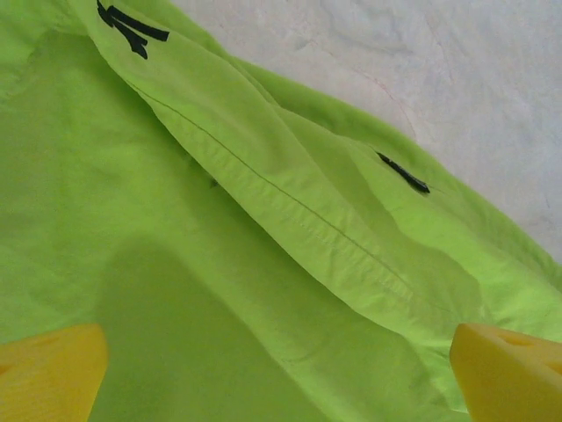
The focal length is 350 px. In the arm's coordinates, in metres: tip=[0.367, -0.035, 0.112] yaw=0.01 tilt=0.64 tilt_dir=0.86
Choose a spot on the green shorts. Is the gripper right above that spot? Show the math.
Green shorts: pixel (263, 220)
Going straight down, the gripper lands at: (200, 284)
Error right in the image ≈ 0.024 m
Error up in the image ≈ 0.032 m
Image right, in the arm's axes = (cos(yaw), sin(yaw)) = (cos(0.01), sin(0.01)) = (1.000, 0.010)
Image up, in the arm's axes = (-sin(yaw), cos(yaw)) = (-0.010, 1.000)
Move = error right · image right + error up · image up = 0.024 · (1.000, 0.010) + 0.032 · (-0.010, 1.000) = (0.024, 0.032) m
Target = tip + move = (0.367, -0.035) + (0.024, 0.032) = (0.391, -0.003) m
Distance to move = √(0.024² + 0.032²) = 0.040 m
Lined up (within 0.02 m)? 0.040 ≥ 0.02, so no
